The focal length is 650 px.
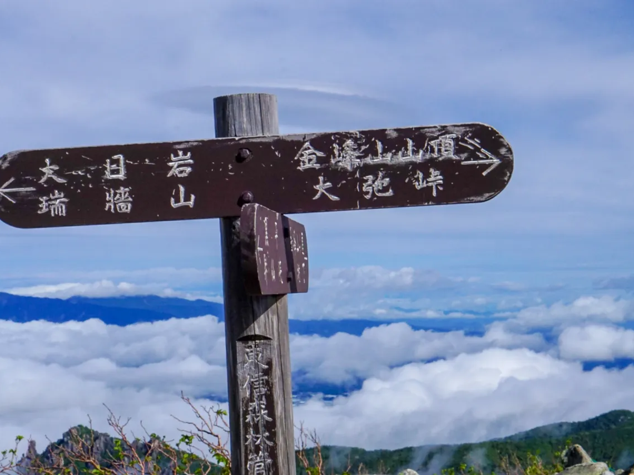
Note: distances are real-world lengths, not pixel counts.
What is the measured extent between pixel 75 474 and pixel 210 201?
4.65 m

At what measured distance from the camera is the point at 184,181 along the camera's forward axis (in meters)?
3.72

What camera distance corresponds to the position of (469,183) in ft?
12.1

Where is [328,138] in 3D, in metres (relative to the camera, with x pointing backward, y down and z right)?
(-3.69, -0.56, 0.07)

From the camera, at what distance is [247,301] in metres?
3.84

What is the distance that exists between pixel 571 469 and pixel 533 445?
7224 mm

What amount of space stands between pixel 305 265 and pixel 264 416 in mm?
940

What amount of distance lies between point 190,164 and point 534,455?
6.54 meters

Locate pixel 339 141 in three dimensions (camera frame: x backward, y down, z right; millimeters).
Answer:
(-3688, -539, 127)

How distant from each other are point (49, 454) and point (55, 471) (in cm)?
92

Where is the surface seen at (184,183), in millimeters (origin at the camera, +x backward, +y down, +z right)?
(-3717, -311, -755)

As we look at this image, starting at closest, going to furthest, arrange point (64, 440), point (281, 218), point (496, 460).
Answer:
point (281, 218) < point (64, 440) < point (496, 460)

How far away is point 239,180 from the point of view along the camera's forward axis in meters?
3.70

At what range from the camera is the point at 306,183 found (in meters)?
3.67

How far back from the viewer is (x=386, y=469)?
343 inches

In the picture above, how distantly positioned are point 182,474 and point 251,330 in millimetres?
3638

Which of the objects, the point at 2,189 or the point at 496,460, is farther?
the point at 496,460

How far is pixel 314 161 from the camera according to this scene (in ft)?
12.1

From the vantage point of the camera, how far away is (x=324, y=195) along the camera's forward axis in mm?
3671

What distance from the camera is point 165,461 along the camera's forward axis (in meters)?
6.99

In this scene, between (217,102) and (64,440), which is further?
(64,440)

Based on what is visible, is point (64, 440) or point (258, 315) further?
point (64, 440)

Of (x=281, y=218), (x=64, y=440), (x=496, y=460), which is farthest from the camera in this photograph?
(x=496, y=460)
